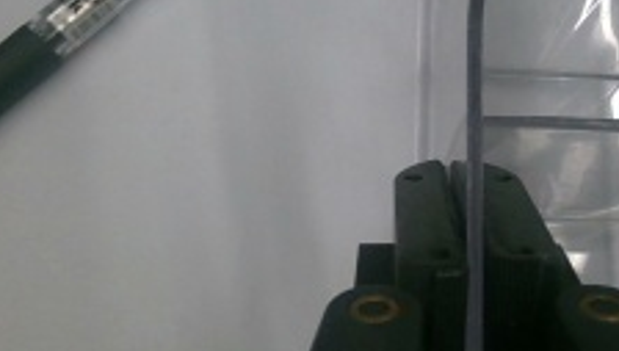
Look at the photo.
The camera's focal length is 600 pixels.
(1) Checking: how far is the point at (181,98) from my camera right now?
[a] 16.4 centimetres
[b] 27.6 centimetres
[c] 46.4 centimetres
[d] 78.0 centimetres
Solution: [a] 16.4 centimetres
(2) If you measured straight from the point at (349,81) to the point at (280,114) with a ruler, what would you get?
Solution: 2.2 centimetres
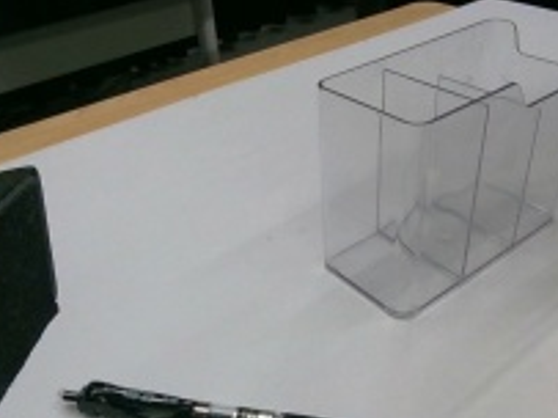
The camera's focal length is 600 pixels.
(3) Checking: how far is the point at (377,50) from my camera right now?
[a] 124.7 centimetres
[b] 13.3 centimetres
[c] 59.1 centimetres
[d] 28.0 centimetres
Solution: [c] 59.1 centimetres
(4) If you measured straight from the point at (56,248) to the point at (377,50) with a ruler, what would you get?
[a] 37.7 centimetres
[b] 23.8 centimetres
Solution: [a] 37.7 centimetres
